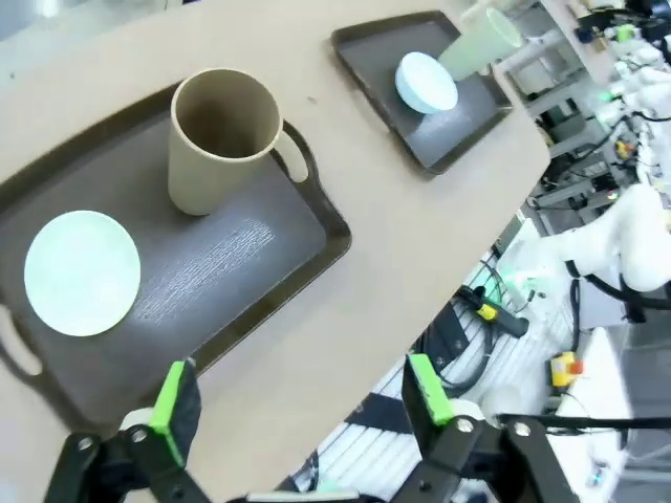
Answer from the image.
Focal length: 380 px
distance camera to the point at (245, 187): 0.437 metres
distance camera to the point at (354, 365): 0.459 metres
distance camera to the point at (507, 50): 0.563 metres
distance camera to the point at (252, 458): 0.375 metres
